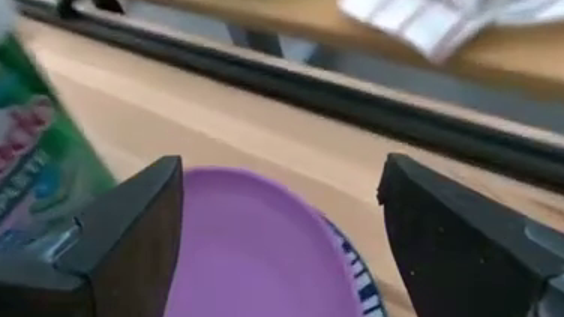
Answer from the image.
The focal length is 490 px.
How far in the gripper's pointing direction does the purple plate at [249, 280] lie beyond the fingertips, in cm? About 13.3 cm.
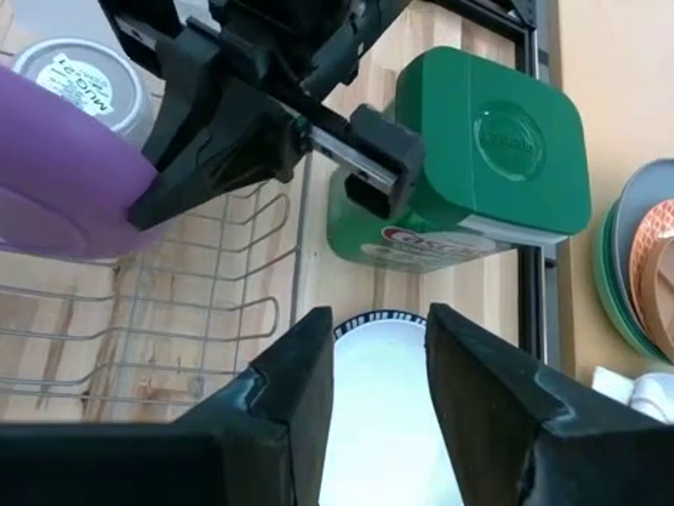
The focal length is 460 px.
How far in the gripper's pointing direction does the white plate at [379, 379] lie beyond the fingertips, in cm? About 29.5 cm.
